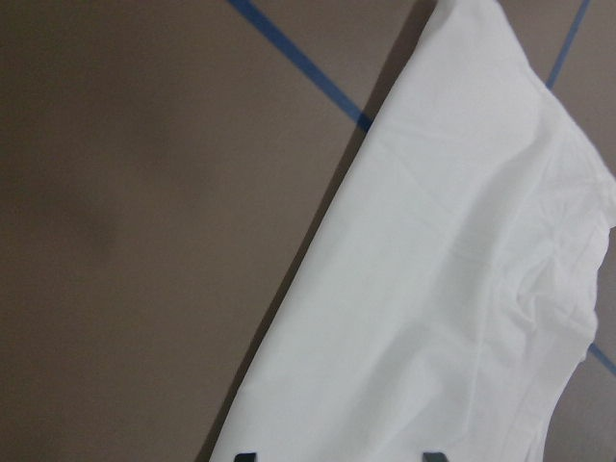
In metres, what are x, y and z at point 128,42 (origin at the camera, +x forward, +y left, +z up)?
(0.217, 0.087, 0.093)

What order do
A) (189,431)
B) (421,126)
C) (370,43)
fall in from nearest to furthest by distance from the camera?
(189,431) < (370,43) < (421,126)

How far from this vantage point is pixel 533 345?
418 millimetres

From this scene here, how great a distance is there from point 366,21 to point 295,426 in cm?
26.4

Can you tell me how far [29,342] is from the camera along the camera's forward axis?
0.666 ft

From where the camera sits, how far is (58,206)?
0.205 m

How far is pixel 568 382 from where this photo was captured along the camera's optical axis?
0.455 meters

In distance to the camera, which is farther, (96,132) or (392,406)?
(392,406)

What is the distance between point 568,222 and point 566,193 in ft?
0.098

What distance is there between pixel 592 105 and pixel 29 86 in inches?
19.12

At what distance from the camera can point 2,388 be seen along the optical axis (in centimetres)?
19.9

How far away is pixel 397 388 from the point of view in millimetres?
330

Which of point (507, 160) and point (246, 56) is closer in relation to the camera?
point (246, 56)

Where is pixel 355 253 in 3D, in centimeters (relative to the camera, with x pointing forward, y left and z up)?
(29.7, -3.1, -1.3)

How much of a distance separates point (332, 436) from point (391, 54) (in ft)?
0.858

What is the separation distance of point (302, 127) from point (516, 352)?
0.955ft

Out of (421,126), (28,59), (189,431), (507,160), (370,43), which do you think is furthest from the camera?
(507,160)

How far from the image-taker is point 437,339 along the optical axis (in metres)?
0.348

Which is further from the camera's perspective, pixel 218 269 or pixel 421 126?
pixel 421 126

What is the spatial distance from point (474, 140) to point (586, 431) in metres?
0.368

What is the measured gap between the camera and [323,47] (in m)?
0.274

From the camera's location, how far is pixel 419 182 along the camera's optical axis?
1.058 ft

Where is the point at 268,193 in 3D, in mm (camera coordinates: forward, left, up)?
(260, 23, 23)
